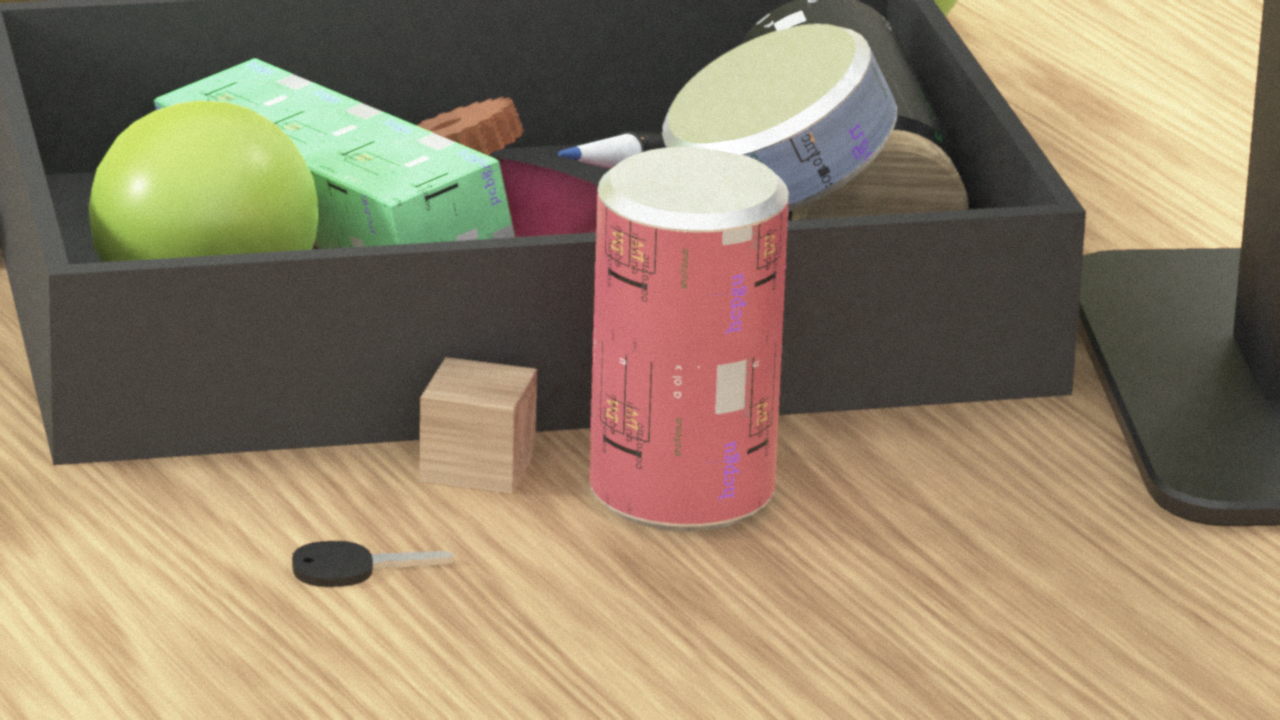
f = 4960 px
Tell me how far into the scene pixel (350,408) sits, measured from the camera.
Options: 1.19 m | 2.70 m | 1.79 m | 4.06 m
1.79 m
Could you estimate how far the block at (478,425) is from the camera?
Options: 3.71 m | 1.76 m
1.76 m
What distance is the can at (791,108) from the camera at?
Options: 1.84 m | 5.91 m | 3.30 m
1.84 m
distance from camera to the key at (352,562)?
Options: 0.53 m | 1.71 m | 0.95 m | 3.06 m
1.71 m
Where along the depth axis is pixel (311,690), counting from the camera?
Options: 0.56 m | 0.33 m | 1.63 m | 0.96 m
1.63 m
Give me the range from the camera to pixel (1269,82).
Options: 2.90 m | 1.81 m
1.81 m
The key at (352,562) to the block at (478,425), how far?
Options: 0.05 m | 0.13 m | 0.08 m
0.08 m
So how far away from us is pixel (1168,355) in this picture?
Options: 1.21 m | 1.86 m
1.86 m
